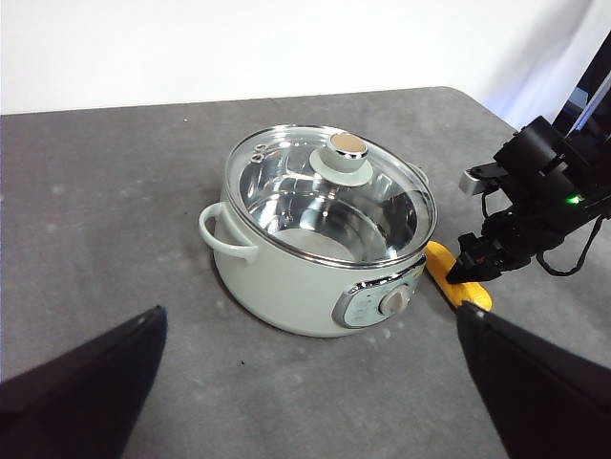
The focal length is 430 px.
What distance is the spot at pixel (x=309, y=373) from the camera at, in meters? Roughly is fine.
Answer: About 0.46 meters.
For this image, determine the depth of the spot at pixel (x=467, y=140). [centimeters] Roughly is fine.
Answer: About 94 centimeters.
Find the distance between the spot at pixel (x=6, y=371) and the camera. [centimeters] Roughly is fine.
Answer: About 40 centimeters.
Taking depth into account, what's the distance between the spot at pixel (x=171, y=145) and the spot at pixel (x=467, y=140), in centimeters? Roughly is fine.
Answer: About 61 centimeters.
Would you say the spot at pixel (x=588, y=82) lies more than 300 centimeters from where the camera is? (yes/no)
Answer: No.
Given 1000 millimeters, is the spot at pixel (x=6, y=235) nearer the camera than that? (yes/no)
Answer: Yes.
